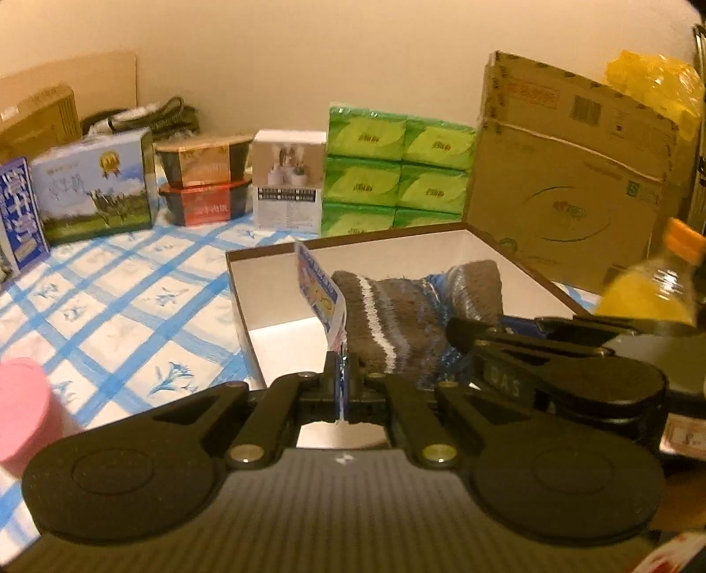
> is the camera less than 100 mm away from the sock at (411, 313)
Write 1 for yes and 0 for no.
0
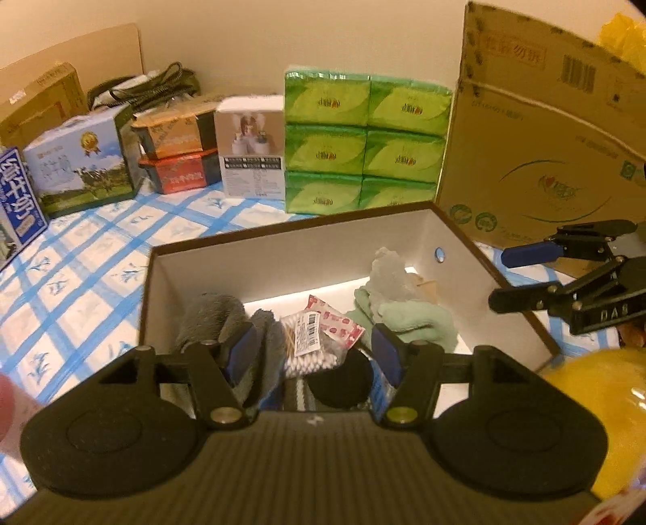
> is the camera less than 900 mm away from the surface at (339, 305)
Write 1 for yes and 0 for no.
1
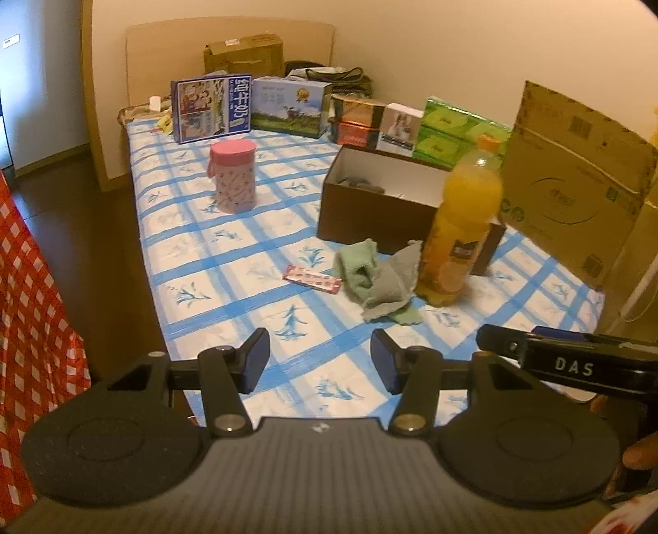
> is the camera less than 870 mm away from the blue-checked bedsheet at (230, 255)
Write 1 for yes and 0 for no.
1
